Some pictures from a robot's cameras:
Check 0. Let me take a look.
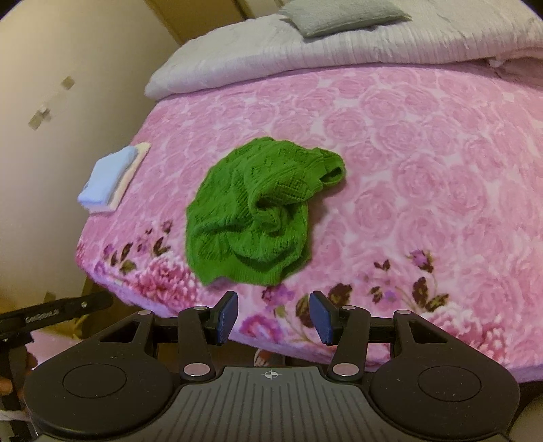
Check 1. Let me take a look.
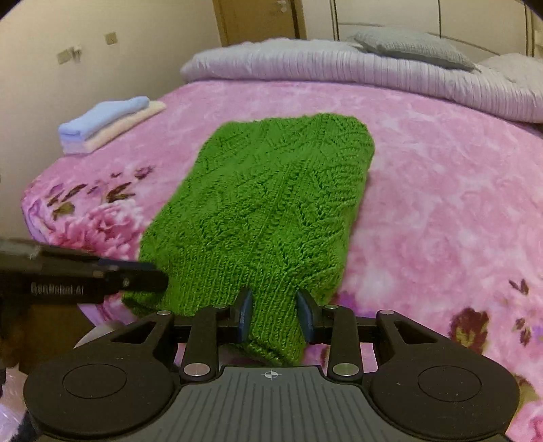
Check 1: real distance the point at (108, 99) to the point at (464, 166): 6 feet
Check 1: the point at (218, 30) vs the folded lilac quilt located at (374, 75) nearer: the folded lilac quilt located at (374, 75)
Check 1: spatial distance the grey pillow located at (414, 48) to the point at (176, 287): 3 feet
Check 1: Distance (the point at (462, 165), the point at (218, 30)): 7 feet
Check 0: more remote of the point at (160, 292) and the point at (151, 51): the point at (151, 51)
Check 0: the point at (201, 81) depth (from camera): 3 feet
